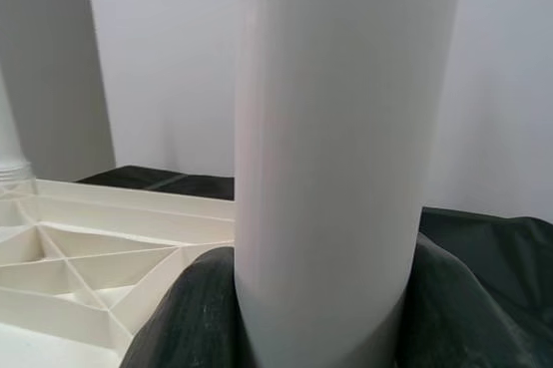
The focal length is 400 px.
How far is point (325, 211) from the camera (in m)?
0.060
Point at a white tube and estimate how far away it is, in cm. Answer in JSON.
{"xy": [340, 75], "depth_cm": 5.7}
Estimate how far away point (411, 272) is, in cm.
7.2
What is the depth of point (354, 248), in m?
0.062
